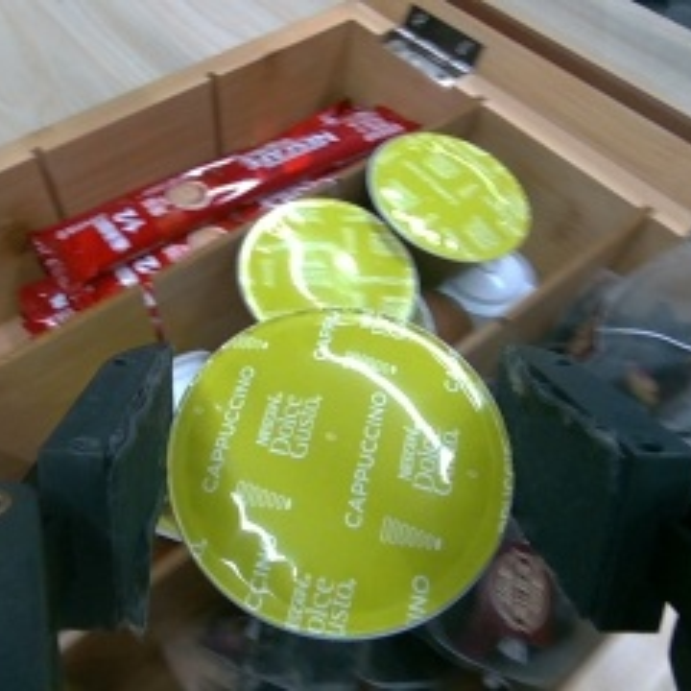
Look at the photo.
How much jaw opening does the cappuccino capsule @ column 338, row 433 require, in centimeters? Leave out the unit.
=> 4.3
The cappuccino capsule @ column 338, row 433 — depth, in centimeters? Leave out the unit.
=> 8.1
